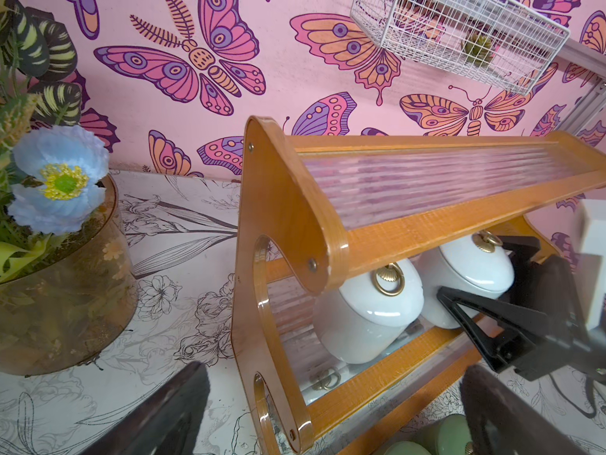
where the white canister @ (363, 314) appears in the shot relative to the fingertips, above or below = above
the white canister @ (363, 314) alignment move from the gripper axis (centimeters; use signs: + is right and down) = 1.8, 4.2
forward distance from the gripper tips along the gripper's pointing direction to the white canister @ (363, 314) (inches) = 2.9
